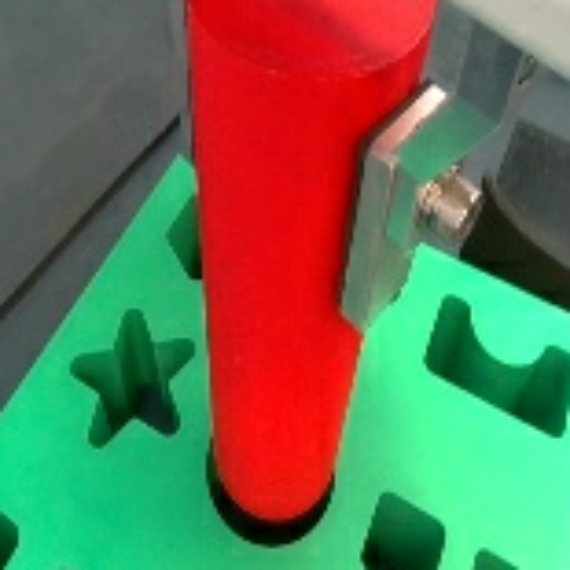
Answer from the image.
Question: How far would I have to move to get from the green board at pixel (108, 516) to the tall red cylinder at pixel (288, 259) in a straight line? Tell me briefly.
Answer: The distance is about 5.2 inches.

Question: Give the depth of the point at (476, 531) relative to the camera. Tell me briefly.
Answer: Depth: 8.8 inches.

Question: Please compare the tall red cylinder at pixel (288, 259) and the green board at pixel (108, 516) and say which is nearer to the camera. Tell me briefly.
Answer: It's the tall red cylinder.

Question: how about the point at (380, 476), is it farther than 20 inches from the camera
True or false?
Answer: false

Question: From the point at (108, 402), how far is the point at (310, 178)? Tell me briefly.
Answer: approx 7.6 inches

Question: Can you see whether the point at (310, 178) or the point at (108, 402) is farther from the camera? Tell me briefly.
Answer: the point at (108, 402)

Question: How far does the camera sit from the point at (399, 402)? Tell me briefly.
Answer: 9.9 inches.

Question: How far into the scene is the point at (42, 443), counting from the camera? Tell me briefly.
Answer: Estimated at 9.2 inches.

